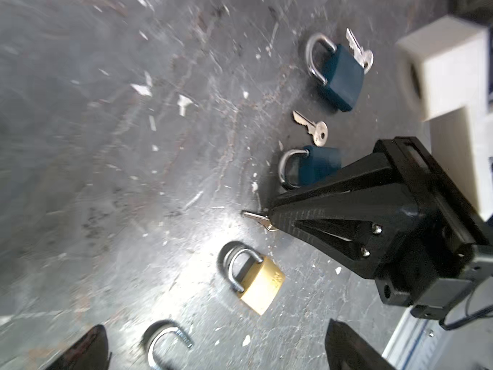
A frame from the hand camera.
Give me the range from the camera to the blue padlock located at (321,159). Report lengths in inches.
7.5in
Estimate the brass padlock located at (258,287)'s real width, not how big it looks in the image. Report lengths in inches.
1.3in
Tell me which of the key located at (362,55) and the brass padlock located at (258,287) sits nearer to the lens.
the brass padlock
